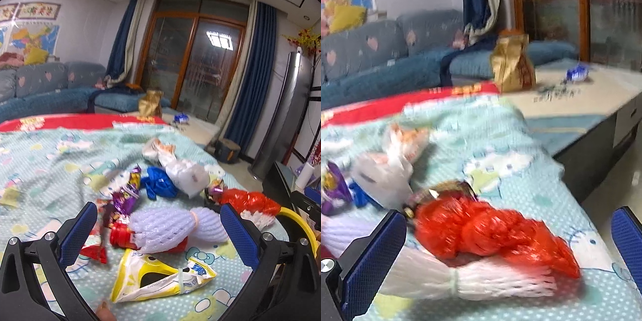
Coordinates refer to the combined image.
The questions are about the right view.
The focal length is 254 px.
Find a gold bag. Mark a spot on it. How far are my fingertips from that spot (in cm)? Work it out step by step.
Where the fingertips would meet: at (507, 214), depth ≈ 12.9 cm
Gold bag: at (512, 61), depth ≈ 104.2 cm
Ahead = object depth - fingertip depth = 104.2 - 12.9 = 91.3 cm
Right of the fingertips ≈ 2.8 cm
Down from the fingertips ≈ -39.1 cm
Distance = √(ahead² + right² + down²) = √(91.3² + 2.8² + (-39.1)²) = 99.4 cm
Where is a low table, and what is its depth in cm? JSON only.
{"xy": [587, 97], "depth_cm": 102.2}
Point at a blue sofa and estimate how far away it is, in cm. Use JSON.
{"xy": [349, 68], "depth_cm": 211.2}
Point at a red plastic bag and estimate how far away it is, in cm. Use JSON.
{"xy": [493, 233], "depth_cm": 18.6}
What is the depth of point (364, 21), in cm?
232.6
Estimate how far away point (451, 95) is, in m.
0.640
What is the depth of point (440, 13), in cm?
277.6
